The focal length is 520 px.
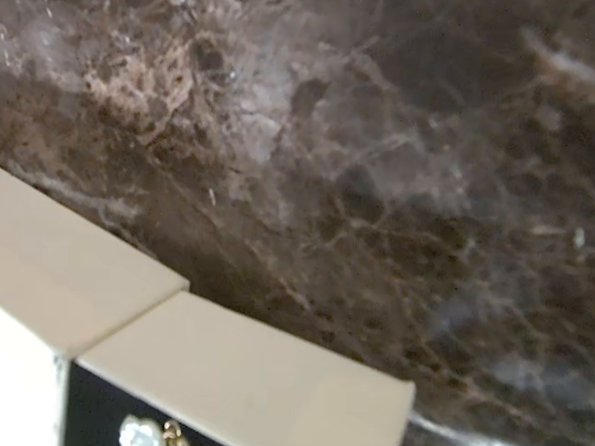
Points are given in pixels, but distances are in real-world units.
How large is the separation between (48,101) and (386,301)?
0.314 feet

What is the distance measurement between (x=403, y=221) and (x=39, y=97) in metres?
0.10

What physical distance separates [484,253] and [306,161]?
3.6 cm

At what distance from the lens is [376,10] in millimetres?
95

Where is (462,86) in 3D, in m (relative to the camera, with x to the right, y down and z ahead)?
(0.027, -0.022, 0.094)

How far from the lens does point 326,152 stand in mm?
106

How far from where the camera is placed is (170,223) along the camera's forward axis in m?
0.12

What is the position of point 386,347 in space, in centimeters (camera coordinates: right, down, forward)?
(1.7, 2.4, 11.3)

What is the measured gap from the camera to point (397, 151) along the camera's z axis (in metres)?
0.10

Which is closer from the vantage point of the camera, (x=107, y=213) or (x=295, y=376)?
(x=295, y=376)

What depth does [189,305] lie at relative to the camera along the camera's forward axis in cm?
11.3

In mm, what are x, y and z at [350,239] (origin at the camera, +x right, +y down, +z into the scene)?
(10, 3, 109)

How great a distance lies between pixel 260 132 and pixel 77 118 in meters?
0.05

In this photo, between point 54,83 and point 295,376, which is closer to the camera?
point 295,376

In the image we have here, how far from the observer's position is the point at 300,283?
116mm

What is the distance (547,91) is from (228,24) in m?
0.06

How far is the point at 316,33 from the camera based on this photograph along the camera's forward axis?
0.327 ft

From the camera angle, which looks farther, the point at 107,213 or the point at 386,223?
the point at 107,213

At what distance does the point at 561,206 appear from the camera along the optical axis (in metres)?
0.09

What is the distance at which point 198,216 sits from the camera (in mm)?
122
